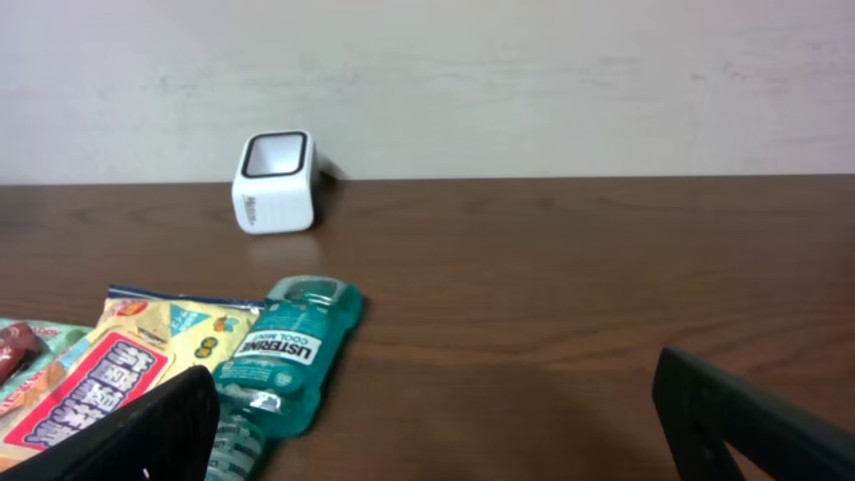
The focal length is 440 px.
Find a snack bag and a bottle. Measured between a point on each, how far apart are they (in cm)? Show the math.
Snack bag: pixel (155, 338), depth ≈ 30.0 cm
Bottle: pixel (271, 378), depth ≈ 26.3 cm
Offset across the image ≈ 9.6 cm
Depth offset = 30.0 − 26.3 = 3.7 cm
Total distance = √(offset across the image² + depth offset²) = √(9.6² + 3.7²) = 10.3 cm
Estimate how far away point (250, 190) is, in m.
0.48
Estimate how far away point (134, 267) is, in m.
0.46
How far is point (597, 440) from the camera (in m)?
0.26
